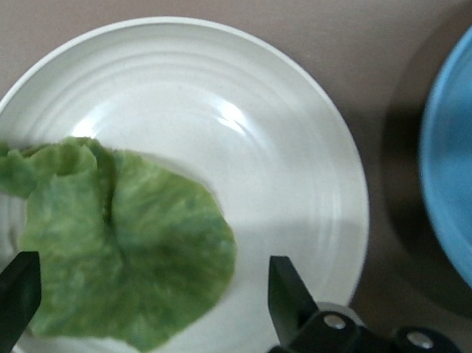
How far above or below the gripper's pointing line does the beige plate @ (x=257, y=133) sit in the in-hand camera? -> 55 millimeters up
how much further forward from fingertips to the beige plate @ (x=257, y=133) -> 48 millimeters
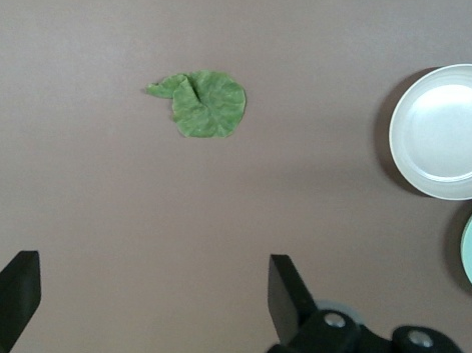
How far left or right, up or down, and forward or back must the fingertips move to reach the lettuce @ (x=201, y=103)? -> 44 millimeters to the right, 61 millimeters up, 440 millimeters forward
